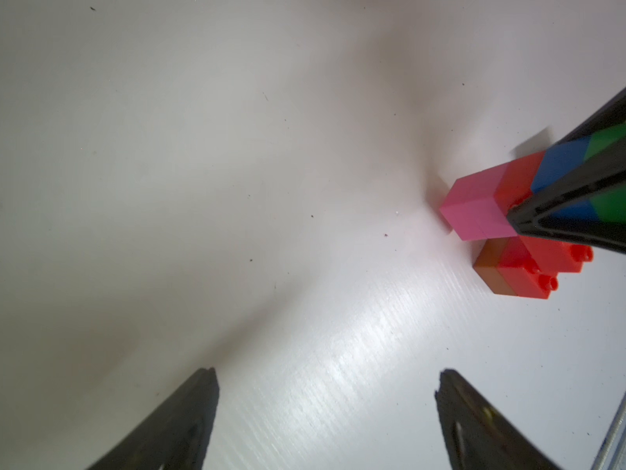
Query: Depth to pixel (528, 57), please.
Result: Close to 0.246 m.
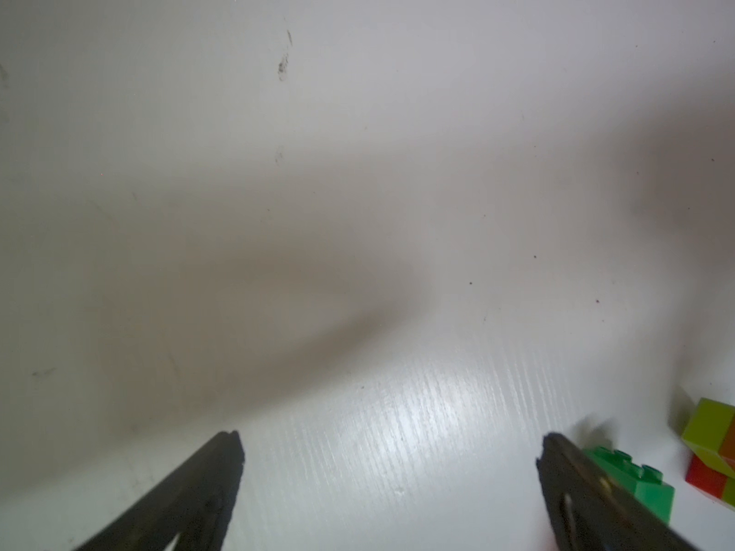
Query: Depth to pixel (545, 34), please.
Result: Close to 0.166 m.
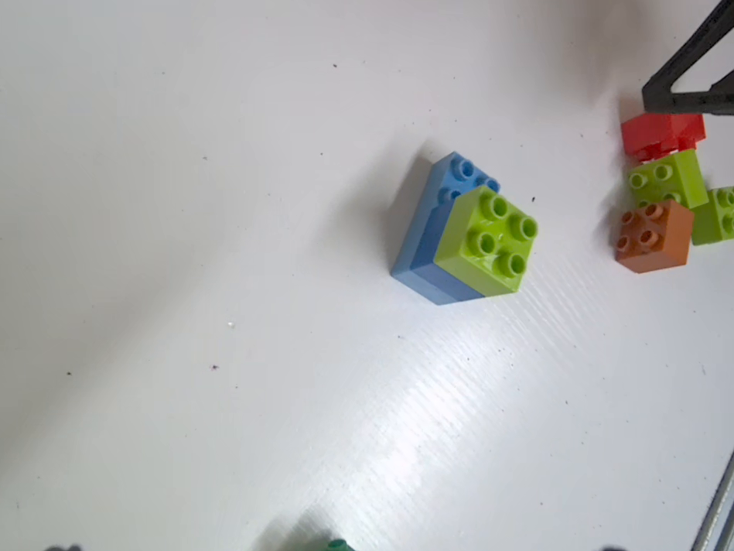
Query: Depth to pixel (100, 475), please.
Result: Close to 0.189 m.
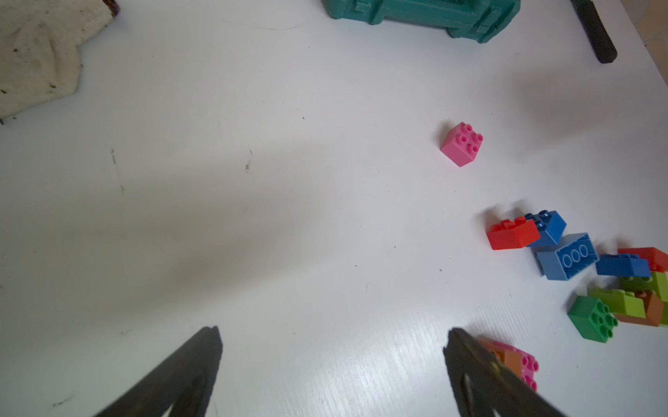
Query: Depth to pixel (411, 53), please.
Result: Close to 0.286 m.
